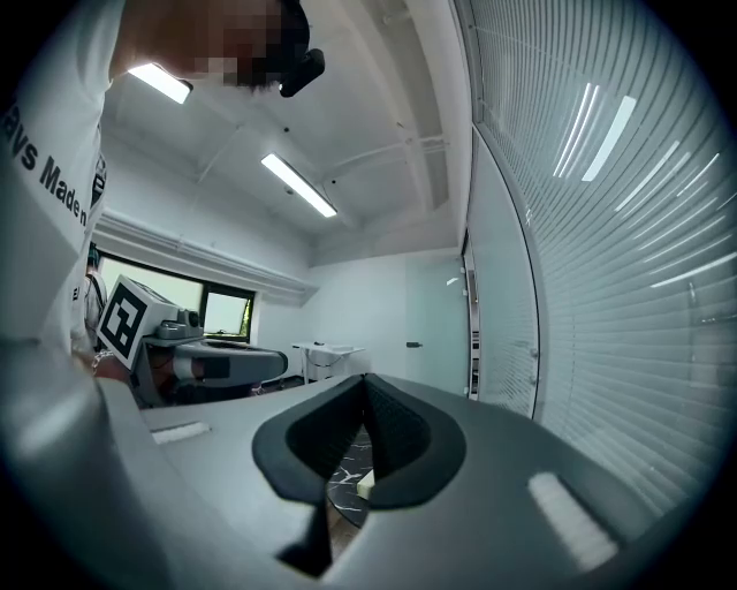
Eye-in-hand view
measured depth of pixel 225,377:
4.4 in
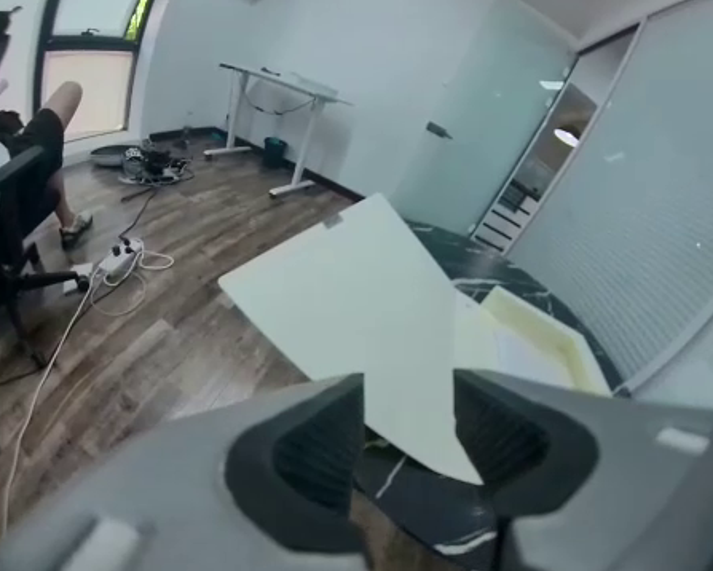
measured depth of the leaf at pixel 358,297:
9.8 in
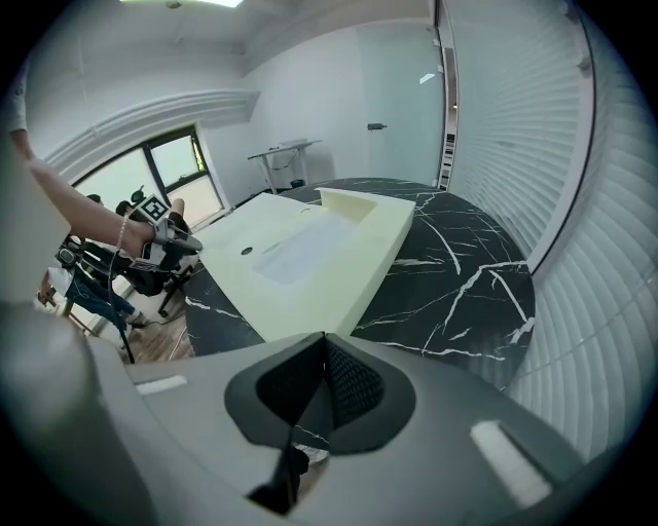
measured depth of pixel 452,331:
5.7 in
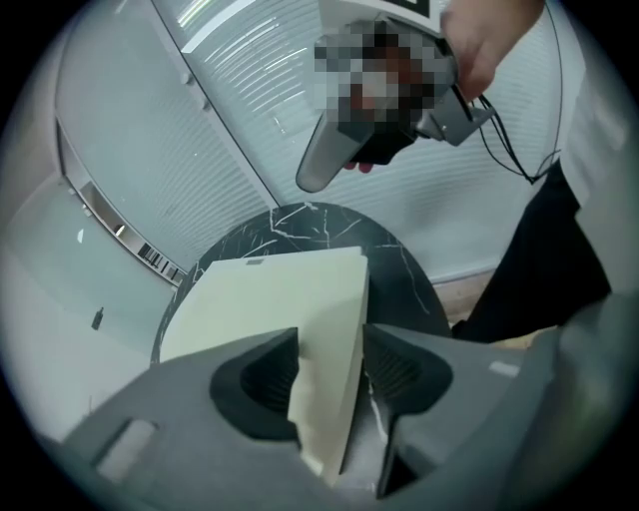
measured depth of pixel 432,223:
20.1 in
